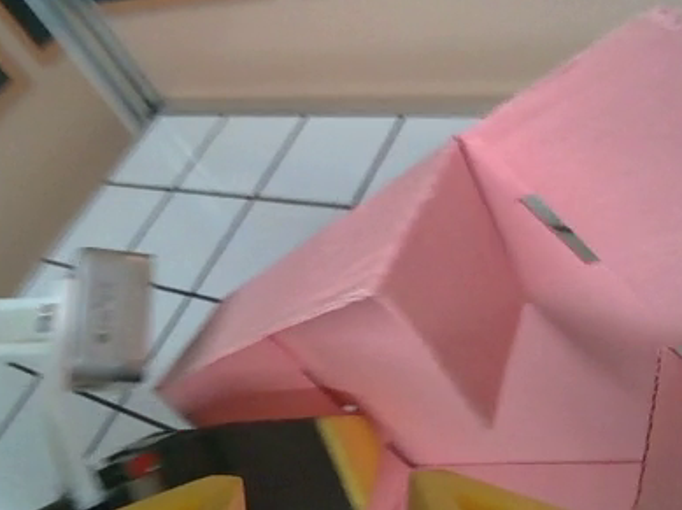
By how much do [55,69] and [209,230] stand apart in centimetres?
29.1

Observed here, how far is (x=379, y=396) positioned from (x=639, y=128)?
0.485 ft

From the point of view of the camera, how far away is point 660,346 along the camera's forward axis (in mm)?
134

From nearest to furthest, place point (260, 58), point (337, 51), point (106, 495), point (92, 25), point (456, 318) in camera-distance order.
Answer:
1. point (456, 318)
2. point (106, 495)
3. point (337, 51)
4. point (260, 58)
5. point (92, 25)

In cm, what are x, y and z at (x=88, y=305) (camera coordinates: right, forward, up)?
(-7.6, 20.6, -1.5)

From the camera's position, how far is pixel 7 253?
2.237ft

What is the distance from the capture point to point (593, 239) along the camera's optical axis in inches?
4.87

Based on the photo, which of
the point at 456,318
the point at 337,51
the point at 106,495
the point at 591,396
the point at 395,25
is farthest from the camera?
the point at 337,51

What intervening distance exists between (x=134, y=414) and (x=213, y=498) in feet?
1.387

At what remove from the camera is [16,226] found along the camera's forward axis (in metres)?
0.689

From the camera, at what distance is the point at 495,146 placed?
0.400 feet

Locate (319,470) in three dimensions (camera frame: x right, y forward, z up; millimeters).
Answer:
(-7, 227, -71)

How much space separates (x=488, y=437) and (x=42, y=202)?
2.044ft

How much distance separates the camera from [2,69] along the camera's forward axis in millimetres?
664

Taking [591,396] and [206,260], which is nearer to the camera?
[591,396]

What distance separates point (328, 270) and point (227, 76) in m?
0.588

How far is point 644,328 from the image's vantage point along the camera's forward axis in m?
0.133

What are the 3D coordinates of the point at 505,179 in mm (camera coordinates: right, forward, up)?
(29, 126, 14)

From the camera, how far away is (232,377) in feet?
0.753

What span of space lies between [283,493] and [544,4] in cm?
38.3

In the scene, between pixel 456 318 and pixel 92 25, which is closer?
pixel 456 318

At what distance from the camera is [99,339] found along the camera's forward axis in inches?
8.09

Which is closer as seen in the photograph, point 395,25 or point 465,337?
point 465,337
